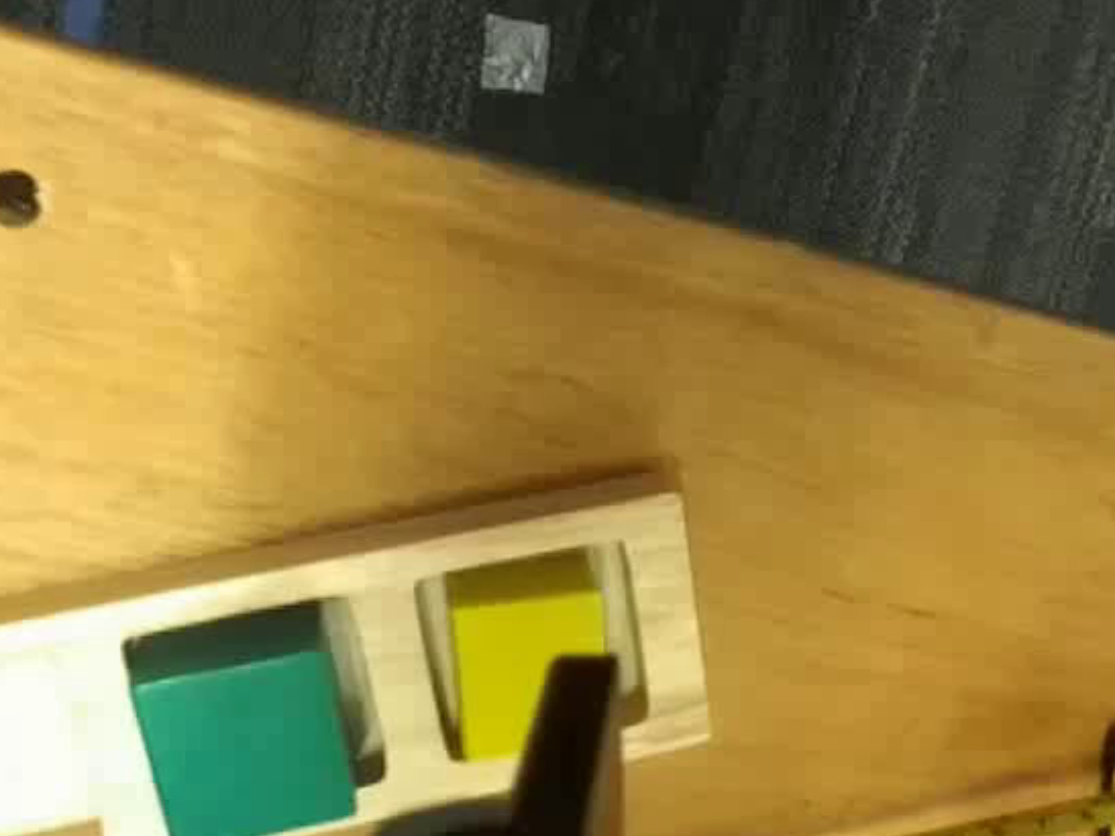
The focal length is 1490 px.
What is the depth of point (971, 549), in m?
0.307
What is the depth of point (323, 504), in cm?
26.9
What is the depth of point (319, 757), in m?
0.261
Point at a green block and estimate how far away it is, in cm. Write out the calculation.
Position in the image: (249, 741)
Opposite edges: (225, 621), (273, 834)
Span in the image = √((273 - 225)² + (834 - 621)²) = 218 px
Real span ≈ 3.9 cm
Distance = focal length × real span / span in the image = 1490 × 3.9 / 218 = 26.7 cm
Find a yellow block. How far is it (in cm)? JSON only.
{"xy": [506, 651], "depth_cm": 26.9}
